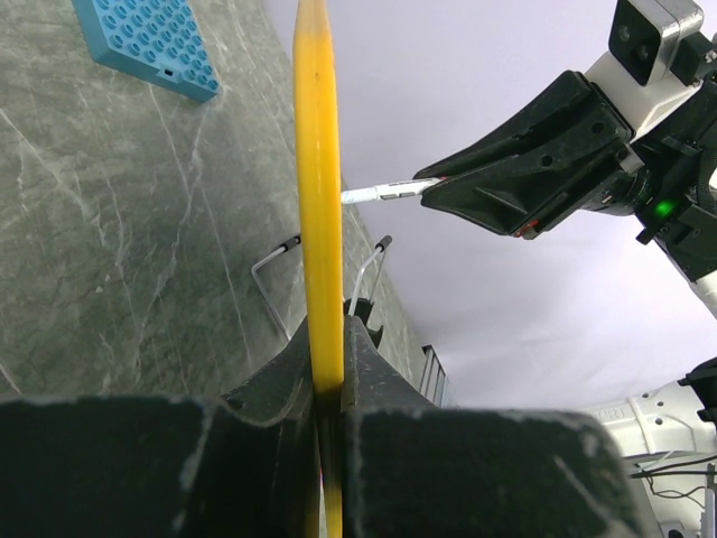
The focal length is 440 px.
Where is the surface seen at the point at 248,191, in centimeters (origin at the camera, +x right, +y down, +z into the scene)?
(-11.4, -8.5, 46.0)

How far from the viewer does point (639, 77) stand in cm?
26.0

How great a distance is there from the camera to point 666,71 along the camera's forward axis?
25.0 cm

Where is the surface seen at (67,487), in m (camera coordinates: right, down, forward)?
(-0.020, 0.015, 0.030)

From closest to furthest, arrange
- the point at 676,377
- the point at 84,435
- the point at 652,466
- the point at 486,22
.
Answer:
the point at 84,435 → the point at 486,22 → the point at 652,466 → the point at 676,377

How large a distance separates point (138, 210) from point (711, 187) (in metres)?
0.425

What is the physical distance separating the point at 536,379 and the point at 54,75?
0.843 metres

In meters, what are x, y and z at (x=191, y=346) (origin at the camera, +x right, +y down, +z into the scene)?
(-0.120, 0.054, 0.316)

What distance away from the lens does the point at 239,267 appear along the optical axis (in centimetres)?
40.1

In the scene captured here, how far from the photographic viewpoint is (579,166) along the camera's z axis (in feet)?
0.897

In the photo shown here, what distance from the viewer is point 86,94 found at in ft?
1.008

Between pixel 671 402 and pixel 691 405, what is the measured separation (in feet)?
0.059

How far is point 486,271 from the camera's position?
0.782 metres

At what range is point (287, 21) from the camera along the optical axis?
2.371ft

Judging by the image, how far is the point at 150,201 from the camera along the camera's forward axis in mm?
329

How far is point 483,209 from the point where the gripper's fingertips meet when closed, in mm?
192

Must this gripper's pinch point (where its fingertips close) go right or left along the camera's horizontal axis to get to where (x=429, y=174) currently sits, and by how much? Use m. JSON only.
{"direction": "right", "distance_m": 0.053}

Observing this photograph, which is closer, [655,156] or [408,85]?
[655,156]

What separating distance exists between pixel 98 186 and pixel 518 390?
80.0 centimetres

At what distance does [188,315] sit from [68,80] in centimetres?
18.2

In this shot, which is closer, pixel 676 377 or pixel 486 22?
pixel 486 22

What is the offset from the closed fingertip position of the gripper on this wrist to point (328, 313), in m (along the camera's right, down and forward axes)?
(0.001, -0.010, -0.068)

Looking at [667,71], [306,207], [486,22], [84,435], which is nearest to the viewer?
[84,435]

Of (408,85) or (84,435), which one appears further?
(408,85)

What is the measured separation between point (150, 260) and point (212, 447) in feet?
1.006

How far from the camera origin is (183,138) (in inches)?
15.36

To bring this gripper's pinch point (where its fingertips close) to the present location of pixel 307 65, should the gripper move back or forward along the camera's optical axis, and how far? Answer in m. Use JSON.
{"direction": "back", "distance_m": 0.081}
